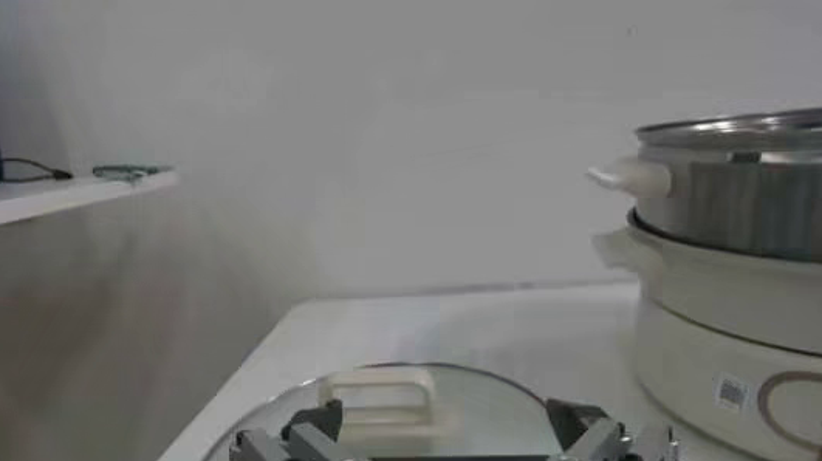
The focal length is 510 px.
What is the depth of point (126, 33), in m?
0.685
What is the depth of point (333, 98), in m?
0.685
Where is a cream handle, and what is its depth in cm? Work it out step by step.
Location: (637, 177)
Edges: (596, 167), (669, 186)
Apparent size = sqrt((669 - 596)**2 + (186 - 167)**2) = 75 px
True size ~ 5.8 cm
Distance = focal length * true size / apparent size = 510 * 5.8 / 75 = 39.4 cm
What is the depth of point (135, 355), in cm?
84.2
